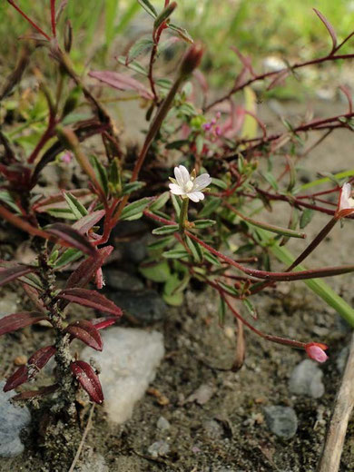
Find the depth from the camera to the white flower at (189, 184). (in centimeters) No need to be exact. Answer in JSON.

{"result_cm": 19}

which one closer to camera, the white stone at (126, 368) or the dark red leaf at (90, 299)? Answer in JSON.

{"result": "dark red leaf"}

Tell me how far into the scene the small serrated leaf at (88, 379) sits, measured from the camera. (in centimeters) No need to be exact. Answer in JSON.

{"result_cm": 20}

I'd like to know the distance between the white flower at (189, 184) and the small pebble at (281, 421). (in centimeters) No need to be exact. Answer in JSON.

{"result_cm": 8}

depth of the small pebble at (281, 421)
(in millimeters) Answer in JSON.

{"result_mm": 228}

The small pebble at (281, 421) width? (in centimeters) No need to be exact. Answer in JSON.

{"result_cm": 1}

